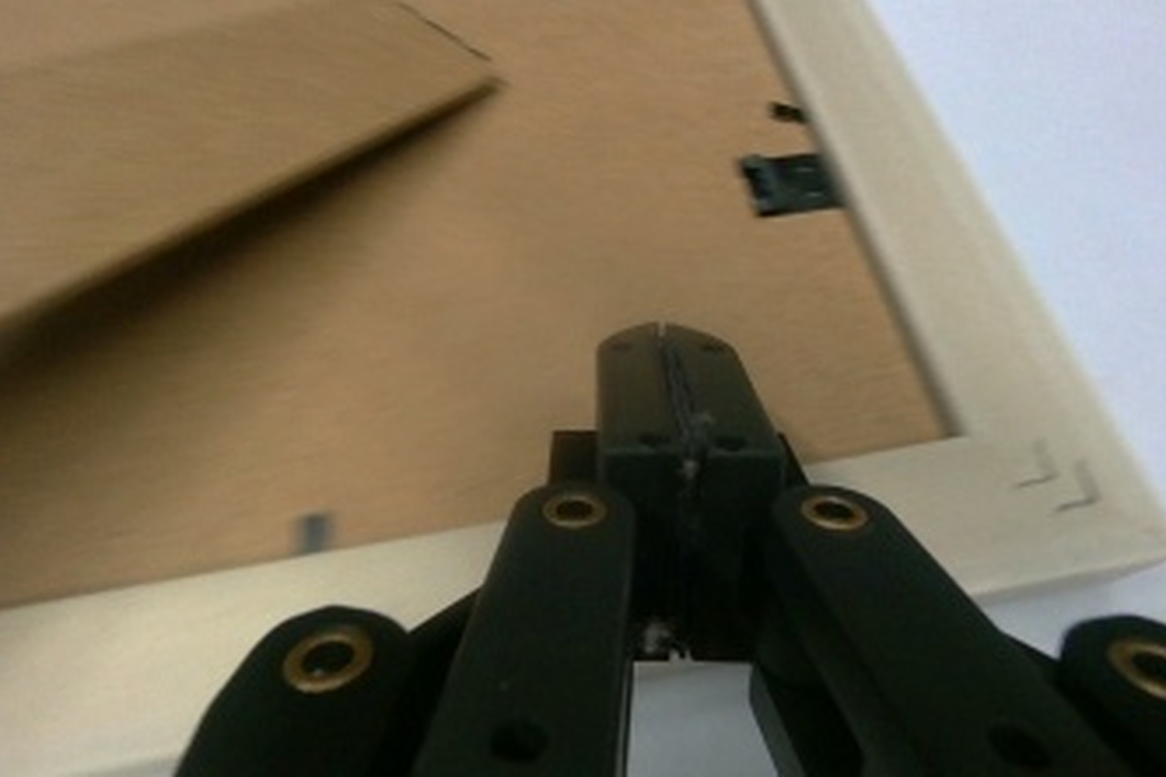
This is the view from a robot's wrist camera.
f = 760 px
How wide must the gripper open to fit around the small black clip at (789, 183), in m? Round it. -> 0.02 m
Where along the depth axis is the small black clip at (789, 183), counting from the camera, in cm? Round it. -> 16 cm
